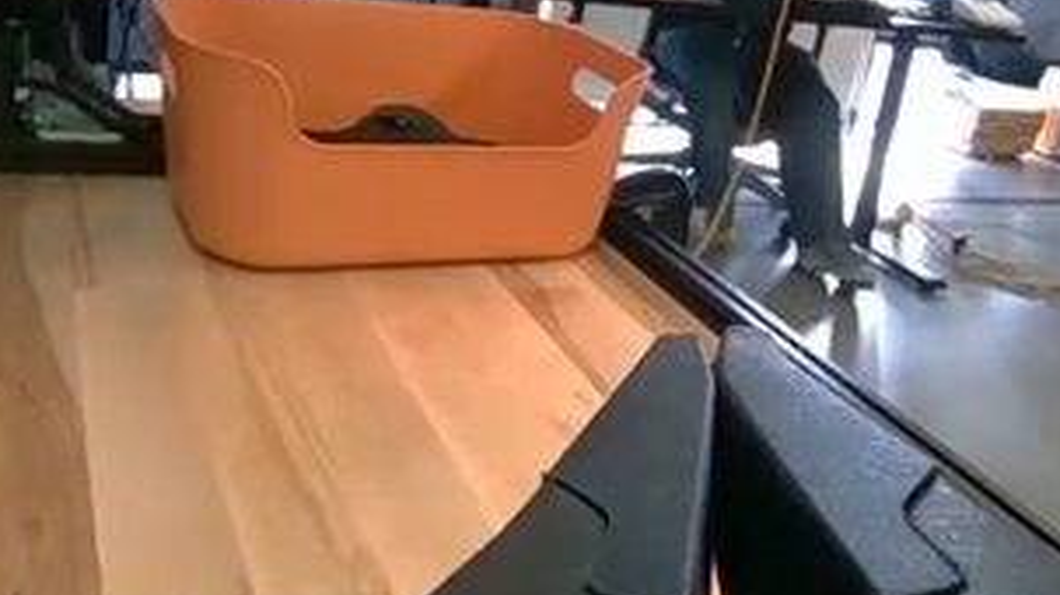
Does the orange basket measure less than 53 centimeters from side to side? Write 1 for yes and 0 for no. 1
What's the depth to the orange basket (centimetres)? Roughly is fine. 77 centimeters.
